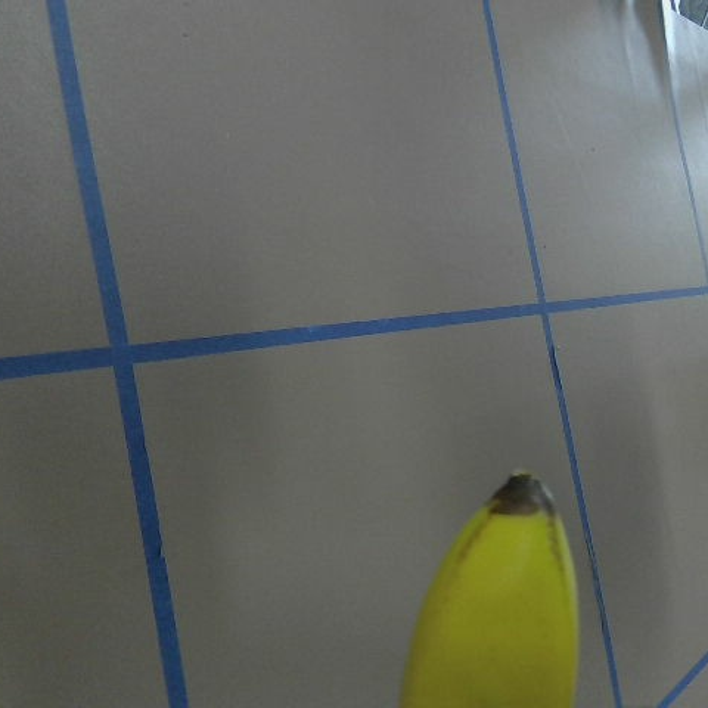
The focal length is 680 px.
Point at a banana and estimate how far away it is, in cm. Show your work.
Pixel: (493, 645)
Edges: (429, 589), (575, 589)
Size in pixels = 575 − 429 = 146 px
Actual size ≈ 2.9 cm
Distance from the camera = focal length × actual size ÷ size in pixels = 680 × 2.9 ÷ 146 = 13.5 cm
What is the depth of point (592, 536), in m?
0.624
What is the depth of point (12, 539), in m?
0.306
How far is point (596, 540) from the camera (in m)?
0.627
